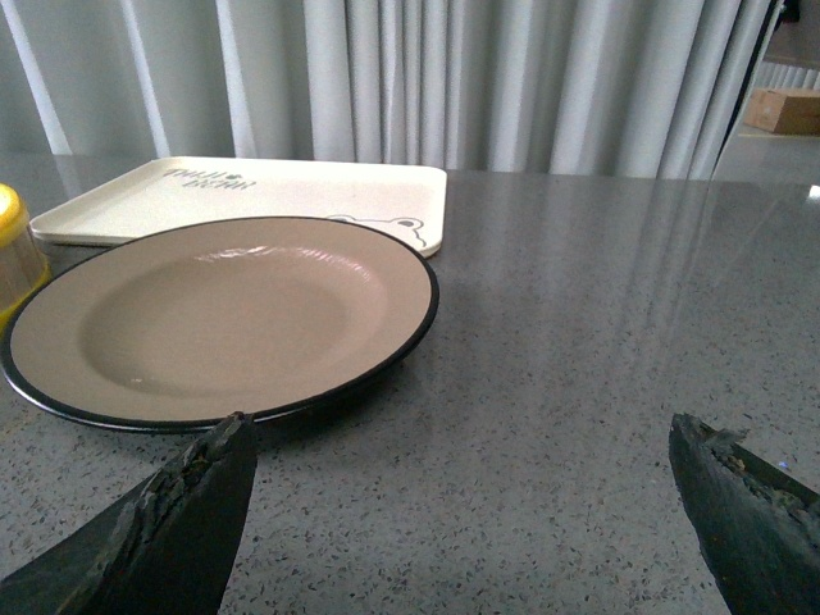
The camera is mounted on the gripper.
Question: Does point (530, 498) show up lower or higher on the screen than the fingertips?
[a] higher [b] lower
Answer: b

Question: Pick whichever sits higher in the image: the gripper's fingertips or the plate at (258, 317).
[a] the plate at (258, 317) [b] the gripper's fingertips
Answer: a

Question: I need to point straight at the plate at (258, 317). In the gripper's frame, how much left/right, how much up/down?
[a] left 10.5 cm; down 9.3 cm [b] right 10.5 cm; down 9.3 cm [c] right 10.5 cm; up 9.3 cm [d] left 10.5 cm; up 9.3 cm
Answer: a

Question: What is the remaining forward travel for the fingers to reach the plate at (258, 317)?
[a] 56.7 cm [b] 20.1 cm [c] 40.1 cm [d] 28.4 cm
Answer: b

